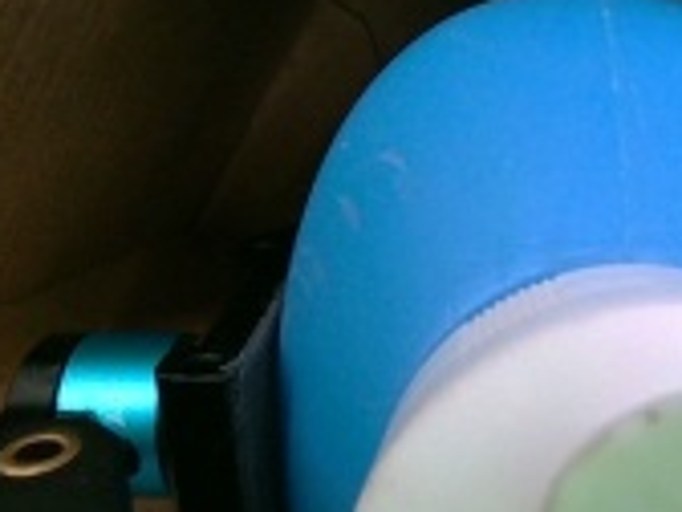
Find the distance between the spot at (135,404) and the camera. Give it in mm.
87 mm
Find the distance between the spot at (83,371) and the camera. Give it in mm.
89 mm
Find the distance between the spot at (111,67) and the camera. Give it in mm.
140 mm
